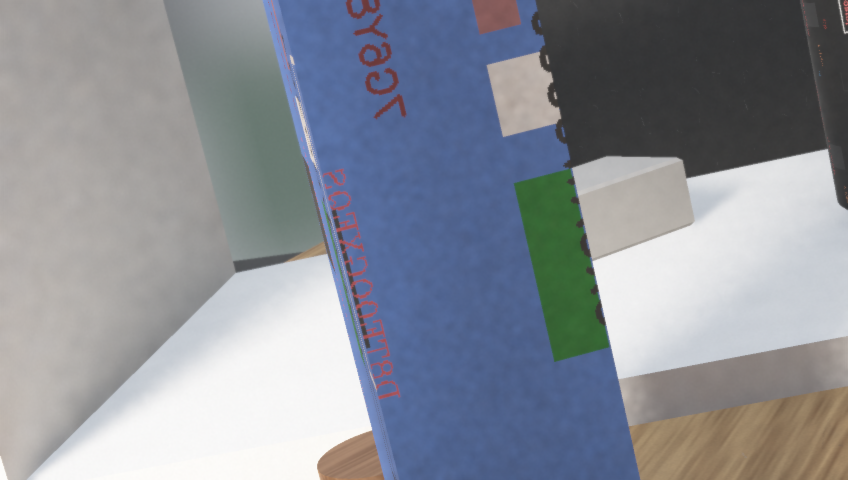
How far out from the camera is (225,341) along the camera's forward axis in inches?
23.21

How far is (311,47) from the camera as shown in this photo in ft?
0.740

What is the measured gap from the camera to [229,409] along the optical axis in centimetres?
49.0

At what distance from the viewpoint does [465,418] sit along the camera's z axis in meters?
0.238

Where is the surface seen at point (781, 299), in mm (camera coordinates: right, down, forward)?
(113, 19, 463)

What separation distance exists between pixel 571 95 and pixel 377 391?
0.738 metres

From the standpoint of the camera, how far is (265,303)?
0.643 meters

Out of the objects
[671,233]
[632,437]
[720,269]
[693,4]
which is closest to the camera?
[632,437]

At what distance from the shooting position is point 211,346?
58.7 cm

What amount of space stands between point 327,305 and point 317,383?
117 mm

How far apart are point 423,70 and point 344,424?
0.231 m

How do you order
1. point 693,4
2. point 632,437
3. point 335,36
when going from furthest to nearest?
point 693,4, point 632,437, point 335,36

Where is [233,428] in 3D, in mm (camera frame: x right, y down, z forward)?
(-61, 60, 467)

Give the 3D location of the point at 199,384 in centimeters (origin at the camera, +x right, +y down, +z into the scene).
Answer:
(-8.1, 5.2, 53.2)

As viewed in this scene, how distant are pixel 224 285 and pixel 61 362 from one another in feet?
0.660

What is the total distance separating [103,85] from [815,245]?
0.292m

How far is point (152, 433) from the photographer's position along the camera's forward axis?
1.585ft

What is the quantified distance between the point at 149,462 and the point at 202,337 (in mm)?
157

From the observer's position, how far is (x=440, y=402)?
0.779ft

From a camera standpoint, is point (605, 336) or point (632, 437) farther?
point (632, 437)

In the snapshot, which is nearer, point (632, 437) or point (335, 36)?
point (335, 36)

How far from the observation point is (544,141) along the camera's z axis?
0.764 feet

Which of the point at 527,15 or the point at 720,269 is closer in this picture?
the point at 527,15
